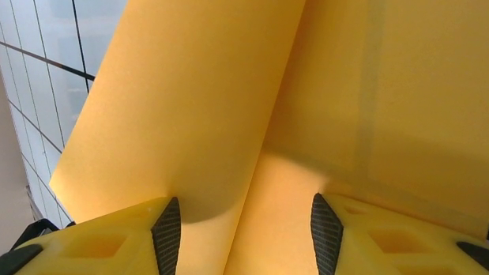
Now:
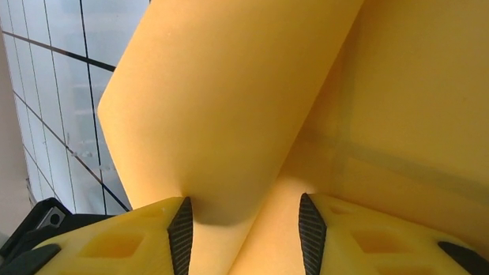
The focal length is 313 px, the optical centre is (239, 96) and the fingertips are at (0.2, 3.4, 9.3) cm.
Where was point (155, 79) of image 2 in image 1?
[155, 109]
